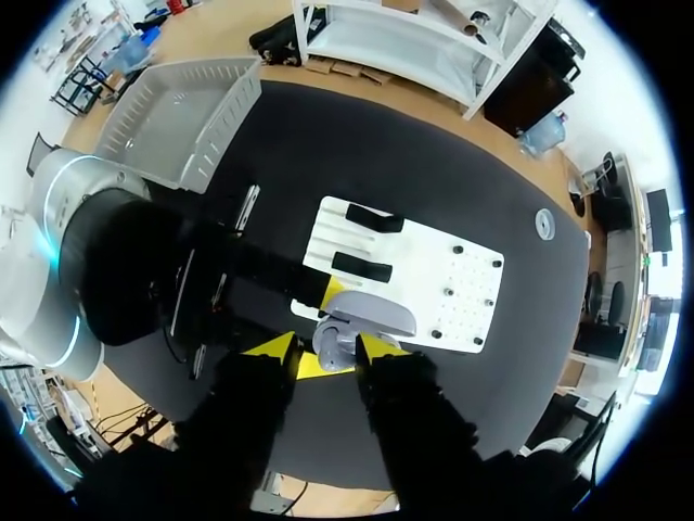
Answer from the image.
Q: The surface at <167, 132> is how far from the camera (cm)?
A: 31.8 cm
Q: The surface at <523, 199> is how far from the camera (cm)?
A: 31.1 cm
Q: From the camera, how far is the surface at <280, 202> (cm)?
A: 30.1 cm
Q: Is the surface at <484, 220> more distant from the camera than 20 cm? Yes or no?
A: yes
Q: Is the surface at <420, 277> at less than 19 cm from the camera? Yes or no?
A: no
